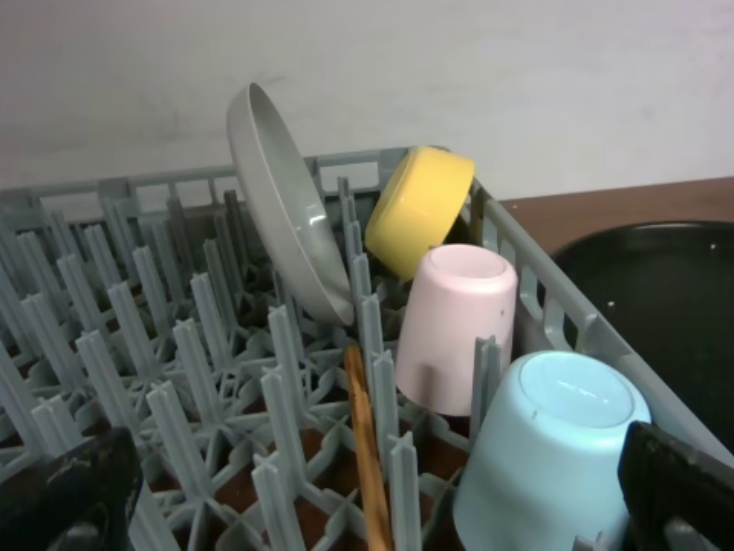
<question>How far does the camera sit from pixel x=54, y=467?</question>
<answer>77 millimetres</answer>
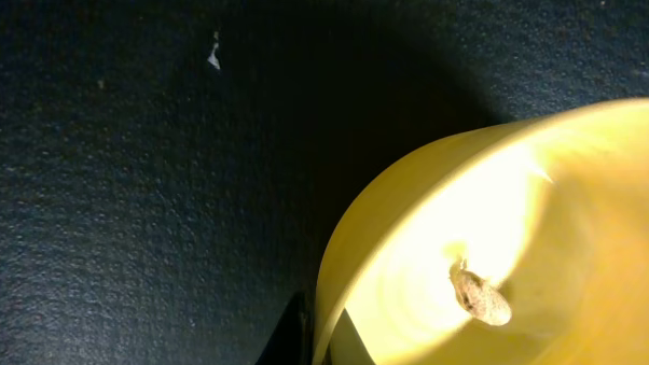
<question>How far does the camera sit from pixel x=328, y=180?</question>
<answer>106 millimetres</answer>
